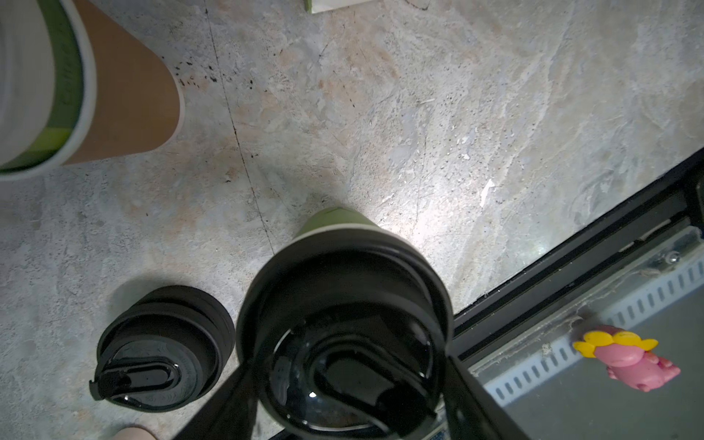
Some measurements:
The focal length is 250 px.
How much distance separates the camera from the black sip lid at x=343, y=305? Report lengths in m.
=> 0.080 m
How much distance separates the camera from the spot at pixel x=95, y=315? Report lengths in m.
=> 0.212 m
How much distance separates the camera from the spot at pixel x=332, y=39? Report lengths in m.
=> 0.175 m
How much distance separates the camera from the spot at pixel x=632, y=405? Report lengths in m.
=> 0.289 m
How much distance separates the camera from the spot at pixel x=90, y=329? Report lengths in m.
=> 0.215 m
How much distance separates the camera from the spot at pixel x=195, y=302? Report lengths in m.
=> 0.200 m
